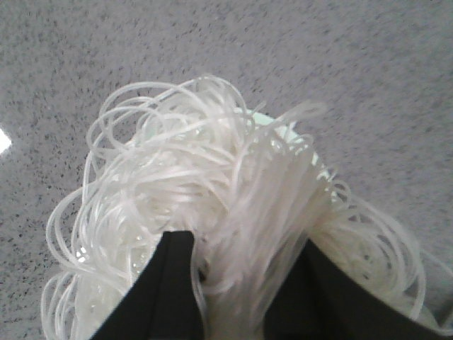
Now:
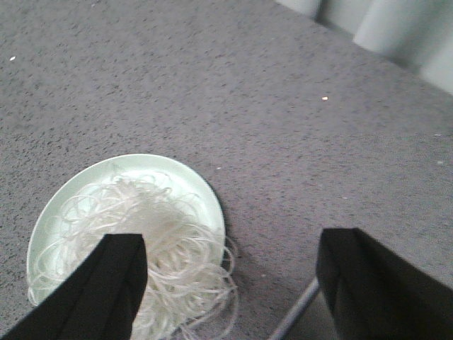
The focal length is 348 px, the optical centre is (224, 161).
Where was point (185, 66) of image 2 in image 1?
out of view
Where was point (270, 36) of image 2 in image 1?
out of view
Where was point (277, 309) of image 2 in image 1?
hidden
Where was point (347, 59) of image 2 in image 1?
out of view
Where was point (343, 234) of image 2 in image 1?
on the gripper
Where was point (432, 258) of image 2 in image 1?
out of view
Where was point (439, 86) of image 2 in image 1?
out of view
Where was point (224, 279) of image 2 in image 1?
hidden
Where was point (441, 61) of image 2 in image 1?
out of view
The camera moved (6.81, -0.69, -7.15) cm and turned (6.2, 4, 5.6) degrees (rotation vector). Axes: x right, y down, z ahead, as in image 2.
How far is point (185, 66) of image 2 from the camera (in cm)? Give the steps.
In image 1: out of view, so can't triangulate
Depth by eye ≈ 45.5 cm
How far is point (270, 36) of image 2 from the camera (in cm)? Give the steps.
In image 1: out of view, so can't triangulate
Depth by eye ≈ 48.3 cm
